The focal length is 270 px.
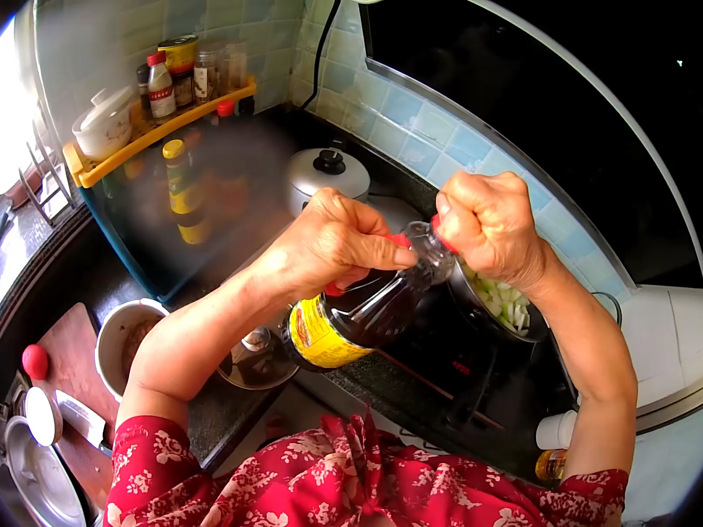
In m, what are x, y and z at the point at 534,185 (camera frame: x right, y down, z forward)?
(0.455, -0.194, 0.535)

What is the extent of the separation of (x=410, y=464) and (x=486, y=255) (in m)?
0.188

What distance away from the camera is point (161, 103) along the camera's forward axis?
301 millimetres

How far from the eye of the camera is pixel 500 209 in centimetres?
14.2

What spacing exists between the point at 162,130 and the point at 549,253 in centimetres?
50.7

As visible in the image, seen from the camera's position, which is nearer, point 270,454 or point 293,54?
point 270,454

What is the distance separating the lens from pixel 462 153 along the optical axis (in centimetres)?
60.2

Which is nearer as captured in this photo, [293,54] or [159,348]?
[159,348]

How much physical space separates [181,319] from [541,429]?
2.847 ft

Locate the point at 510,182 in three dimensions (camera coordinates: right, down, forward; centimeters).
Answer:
(10.5, -5.3, 15.0)

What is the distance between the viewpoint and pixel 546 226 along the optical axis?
0.581 meters

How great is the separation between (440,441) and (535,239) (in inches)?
19.78

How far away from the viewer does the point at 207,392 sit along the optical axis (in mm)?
408

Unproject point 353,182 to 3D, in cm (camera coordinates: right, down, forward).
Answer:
(0.5, -18.3, 59.2)

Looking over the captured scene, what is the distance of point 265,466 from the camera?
0.167 m

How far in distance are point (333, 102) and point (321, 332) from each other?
705 mm

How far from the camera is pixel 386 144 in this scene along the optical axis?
27.81 inches

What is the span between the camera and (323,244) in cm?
16.9

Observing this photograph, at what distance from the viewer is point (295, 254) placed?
172 mm

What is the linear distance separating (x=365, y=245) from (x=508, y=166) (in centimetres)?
57.5
